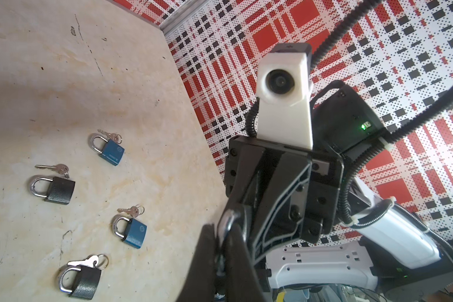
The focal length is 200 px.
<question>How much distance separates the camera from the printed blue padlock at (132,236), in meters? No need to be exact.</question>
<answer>0.34</answer>
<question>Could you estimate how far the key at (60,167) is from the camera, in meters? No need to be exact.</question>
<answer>0.30</answer>
